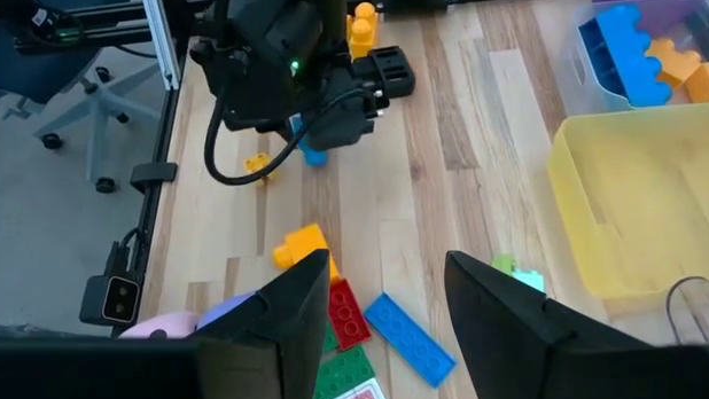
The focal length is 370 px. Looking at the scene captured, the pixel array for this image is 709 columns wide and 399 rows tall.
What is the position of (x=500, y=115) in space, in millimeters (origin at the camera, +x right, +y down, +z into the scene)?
(189, -109, 481)

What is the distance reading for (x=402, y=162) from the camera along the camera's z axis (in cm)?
46.4

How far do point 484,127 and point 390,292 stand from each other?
24.3 cm

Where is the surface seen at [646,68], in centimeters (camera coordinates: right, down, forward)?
(34.0, -15.3, 43.0)

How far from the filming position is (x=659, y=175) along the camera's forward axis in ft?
1.391

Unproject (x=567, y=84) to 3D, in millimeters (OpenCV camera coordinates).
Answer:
(283, -153, 492)

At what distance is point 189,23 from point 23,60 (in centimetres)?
83.2

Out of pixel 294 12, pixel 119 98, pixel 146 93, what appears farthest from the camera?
pixel 146 93

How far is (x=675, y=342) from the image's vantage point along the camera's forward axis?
0.352 m

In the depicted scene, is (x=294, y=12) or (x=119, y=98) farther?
(x=119, y=98)

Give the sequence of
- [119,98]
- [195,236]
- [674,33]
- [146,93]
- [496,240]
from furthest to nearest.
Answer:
[146,93]
[119,98]
[674,33]
[195,236]
[496,240]

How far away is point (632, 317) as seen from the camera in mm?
365

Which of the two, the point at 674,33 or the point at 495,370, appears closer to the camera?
the point at 495,370

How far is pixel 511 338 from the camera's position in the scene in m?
0.069

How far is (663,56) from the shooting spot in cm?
45.2

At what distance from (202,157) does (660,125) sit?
0.546 meters

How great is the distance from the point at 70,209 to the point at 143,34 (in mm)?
1214

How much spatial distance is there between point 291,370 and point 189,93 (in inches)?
22.28

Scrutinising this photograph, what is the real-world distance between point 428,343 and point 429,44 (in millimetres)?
415

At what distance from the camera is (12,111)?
1.142 meters

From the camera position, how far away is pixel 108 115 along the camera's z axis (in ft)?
4.973

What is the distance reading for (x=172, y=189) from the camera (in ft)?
1.568

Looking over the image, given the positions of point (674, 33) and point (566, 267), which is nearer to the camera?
point (566, 267)
